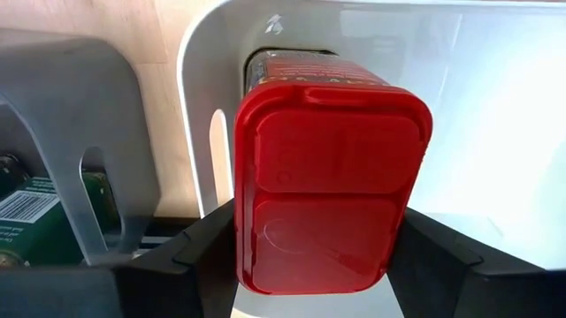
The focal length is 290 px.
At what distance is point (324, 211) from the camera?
73 mm

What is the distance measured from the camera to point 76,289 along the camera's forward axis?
0.035 meters

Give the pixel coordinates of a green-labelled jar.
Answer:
(31, 222)

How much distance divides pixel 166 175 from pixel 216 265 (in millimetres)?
148

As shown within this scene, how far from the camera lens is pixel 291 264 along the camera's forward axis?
0.260ft

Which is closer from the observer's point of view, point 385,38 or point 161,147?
point 385,38

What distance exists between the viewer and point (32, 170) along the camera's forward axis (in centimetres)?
19.2

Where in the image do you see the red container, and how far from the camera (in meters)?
(329, 186), 0.069 meters

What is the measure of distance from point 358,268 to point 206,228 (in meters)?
0.045

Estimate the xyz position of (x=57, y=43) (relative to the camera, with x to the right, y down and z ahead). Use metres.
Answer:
(-0.110, -0.057, 0.137)

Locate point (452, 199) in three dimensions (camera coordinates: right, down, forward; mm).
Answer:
(115, 26, 196)

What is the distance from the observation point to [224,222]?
3.14 inches

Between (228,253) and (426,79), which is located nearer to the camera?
(228,253)

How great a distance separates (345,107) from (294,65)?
0.031m

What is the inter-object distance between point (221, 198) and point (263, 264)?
134mm

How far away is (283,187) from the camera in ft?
0.224

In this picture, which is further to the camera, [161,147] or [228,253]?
[161,147]

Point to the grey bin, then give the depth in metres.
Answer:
[80,106], 0.119 metres

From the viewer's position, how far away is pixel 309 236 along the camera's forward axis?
2.97 inches

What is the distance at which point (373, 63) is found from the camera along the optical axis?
0.154 m
